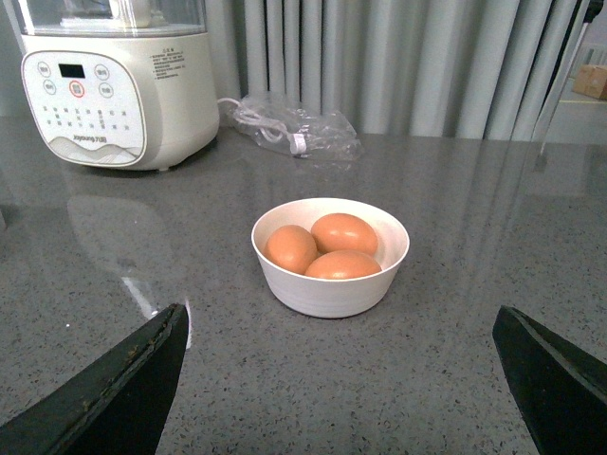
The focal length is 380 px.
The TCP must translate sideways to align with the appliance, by twenty-one centimetres to the left.
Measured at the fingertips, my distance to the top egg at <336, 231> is twenty-one centimetres.
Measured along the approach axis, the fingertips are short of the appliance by thirty-six centimetres.
